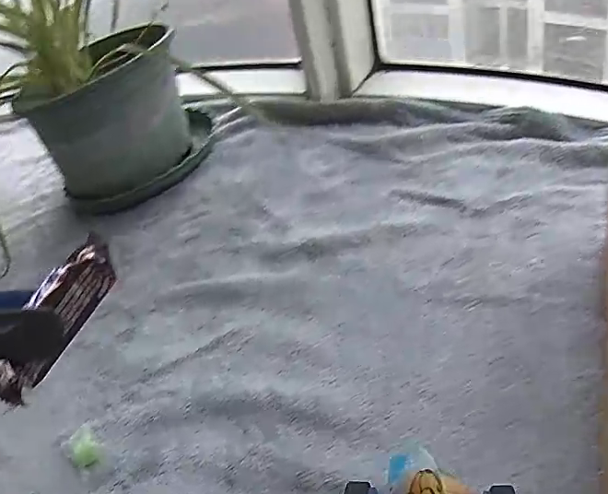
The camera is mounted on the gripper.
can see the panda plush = 0.
